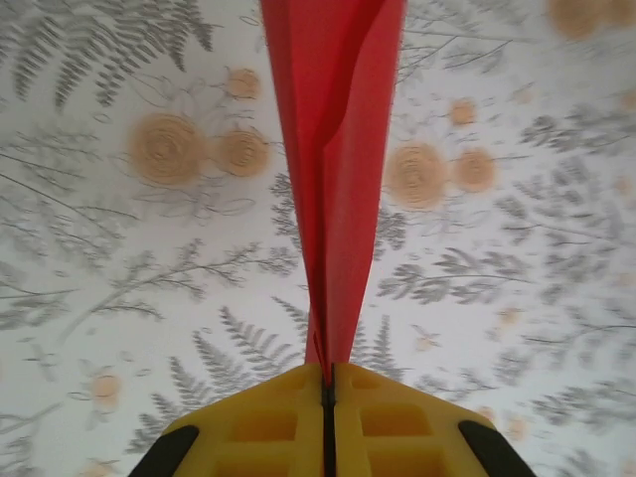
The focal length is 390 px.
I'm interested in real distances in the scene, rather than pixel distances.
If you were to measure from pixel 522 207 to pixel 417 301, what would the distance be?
98 millimetres

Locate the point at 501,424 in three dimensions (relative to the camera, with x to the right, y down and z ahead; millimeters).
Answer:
(118, 122, 252)

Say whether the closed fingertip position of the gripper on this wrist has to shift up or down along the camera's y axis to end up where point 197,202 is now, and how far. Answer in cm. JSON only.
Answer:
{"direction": "up", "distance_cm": 5.5}

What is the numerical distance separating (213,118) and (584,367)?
0.29 meters

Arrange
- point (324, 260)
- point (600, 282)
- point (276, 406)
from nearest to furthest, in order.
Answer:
point (276, 406), point (324, 260), point (600, 282)

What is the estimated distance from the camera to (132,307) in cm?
20.6

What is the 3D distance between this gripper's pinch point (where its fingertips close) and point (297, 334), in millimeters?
133

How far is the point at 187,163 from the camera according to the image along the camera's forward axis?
214 mm

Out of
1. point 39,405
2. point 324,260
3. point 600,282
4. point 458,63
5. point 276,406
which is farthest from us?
point 600,282

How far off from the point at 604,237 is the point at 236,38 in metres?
0.28

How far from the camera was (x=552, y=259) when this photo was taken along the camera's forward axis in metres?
0.26

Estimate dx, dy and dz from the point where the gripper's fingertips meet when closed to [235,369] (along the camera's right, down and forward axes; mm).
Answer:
(-50, 39, 123)

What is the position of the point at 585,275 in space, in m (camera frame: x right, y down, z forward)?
(0.185, 0.026, 0.268)

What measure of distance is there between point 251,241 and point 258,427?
6.11 inches

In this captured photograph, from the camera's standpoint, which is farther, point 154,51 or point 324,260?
point 154,51

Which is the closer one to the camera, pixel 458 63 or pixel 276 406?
pixel 276 406

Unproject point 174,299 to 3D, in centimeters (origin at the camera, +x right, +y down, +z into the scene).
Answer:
(-8.0, 3.3, 21.1)

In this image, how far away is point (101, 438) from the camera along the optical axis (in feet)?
0.66

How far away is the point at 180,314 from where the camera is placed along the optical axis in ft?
0.69

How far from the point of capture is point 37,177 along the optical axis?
0.20m

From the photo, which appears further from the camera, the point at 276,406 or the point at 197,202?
the point at 197,202

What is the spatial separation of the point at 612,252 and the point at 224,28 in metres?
0.30

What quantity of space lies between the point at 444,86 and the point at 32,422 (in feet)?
0.99

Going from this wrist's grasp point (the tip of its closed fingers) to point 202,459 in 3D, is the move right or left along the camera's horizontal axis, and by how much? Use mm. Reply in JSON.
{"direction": "left", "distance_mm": 19}

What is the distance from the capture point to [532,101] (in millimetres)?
262

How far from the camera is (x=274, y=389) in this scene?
0.08 meters

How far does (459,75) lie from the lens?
0.25 metres
